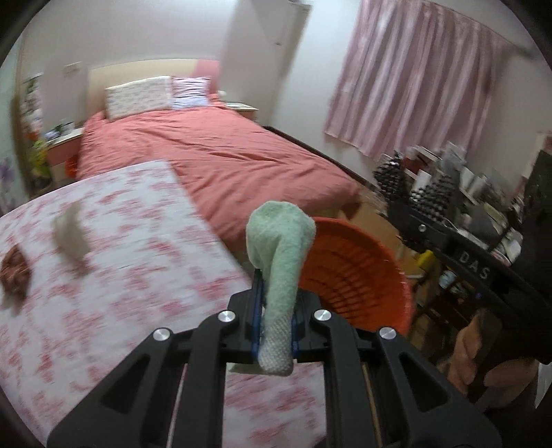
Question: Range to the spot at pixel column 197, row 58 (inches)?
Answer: 66.6in.

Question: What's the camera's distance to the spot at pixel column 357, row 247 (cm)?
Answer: 41.1cm.

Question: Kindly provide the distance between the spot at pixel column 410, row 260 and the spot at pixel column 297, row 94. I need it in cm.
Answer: 253.3cm.

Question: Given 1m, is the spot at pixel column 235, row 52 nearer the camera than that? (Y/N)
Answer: N.

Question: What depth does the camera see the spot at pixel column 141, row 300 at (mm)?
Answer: 200mm.

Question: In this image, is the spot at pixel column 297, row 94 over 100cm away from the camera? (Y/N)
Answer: Y.

